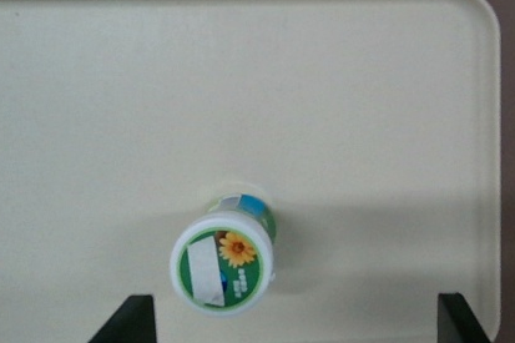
<question>Horizontal and vertical move so the jaws point at the tray located at column 74, row 81 in meters?</question>
<answer>left: 0.16 meters / up: 0.06 meters</answer>
<question>I need to center on the green gum located at column 225, row 265. Shift left or right?</question>
<answer>left</answer>
<question>Measured only along the gripper's pointing direction, how far away from the fingertips is the green gum located at column 225, row 265 in meters?</question>
<answer>0.10 meters</answer>
